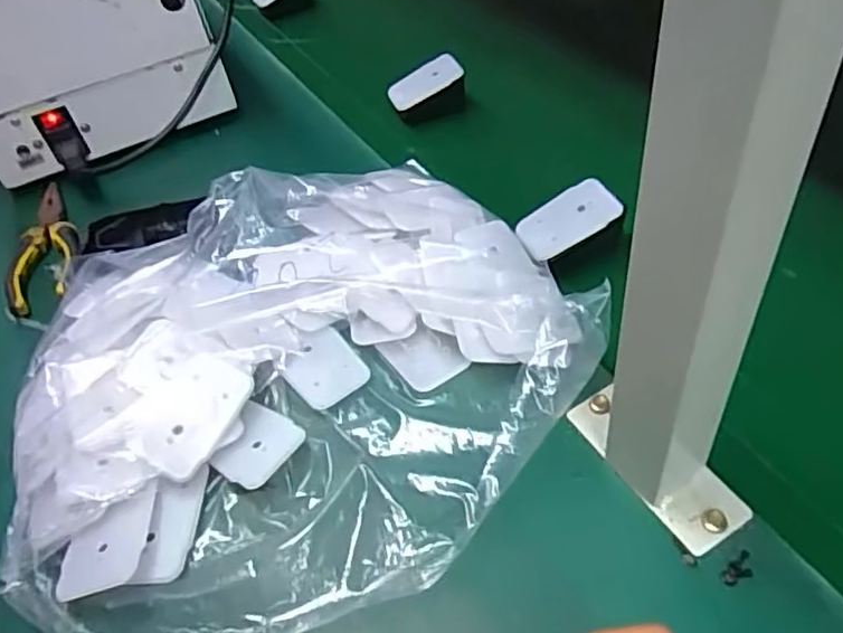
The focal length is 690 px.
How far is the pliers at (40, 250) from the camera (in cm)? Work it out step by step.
Opposite edges: (64, 202), (12, 319)
Real span across the line of sight ≈ 10.0 cm
Apparent span = √((64 − 12)² + (319 − 202)²) = 128 px
Depth = focal length × real span / apparent span = 690 × 10.0 / 128 = 53.9 cm
